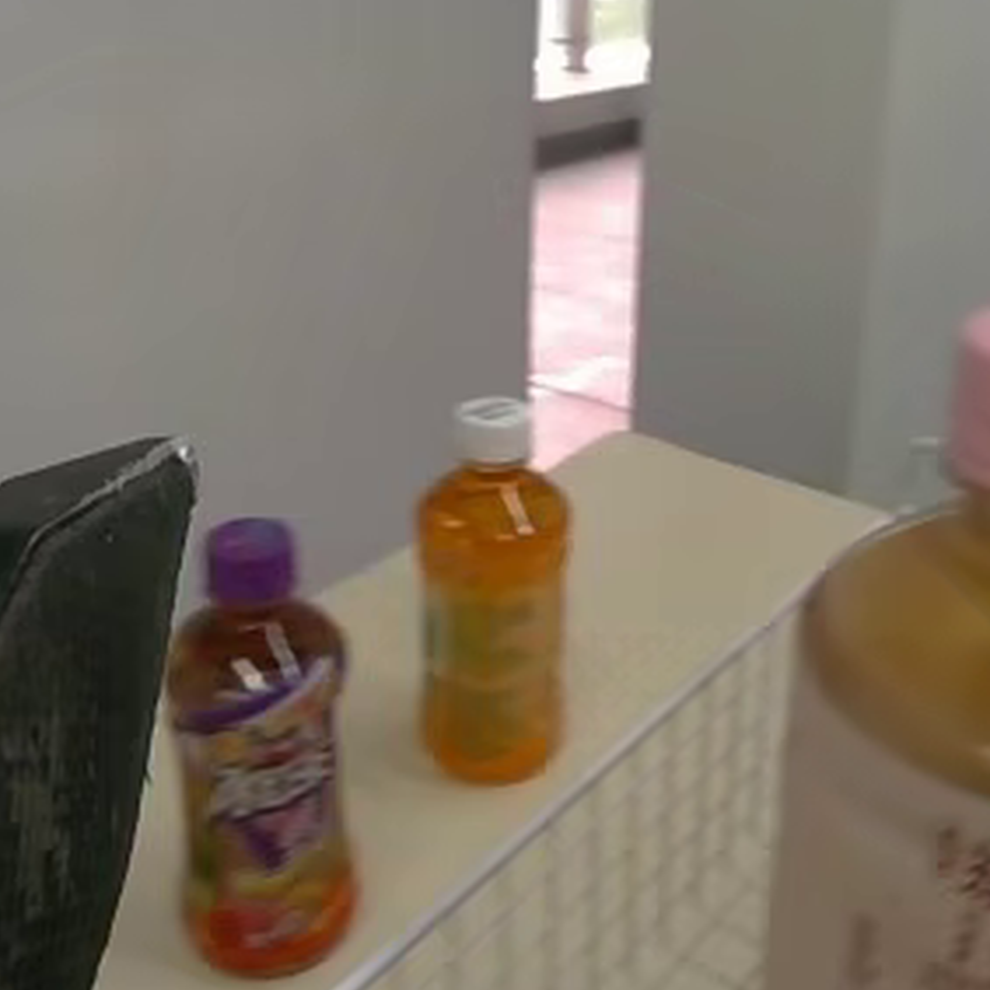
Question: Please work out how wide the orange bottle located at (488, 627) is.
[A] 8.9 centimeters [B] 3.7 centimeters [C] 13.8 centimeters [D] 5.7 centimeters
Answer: [D] 5.7 centimeters

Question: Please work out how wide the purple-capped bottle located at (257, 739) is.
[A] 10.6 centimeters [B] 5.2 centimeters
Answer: [B] 5.2 centimeters

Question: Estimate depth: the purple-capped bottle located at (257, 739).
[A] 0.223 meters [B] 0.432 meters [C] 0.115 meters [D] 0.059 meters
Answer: [B] 0.432 meters

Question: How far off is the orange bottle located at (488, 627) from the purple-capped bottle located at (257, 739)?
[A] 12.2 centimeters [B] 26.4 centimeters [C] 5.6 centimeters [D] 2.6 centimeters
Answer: [A] 12.2 centimeters

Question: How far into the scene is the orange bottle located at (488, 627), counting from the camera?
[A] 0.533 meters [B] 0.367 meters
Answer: [A] 0.533 meters

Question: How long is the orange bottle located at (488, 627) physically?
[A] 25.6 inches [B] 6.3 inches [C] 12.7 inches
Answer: [B] 6.3 inches

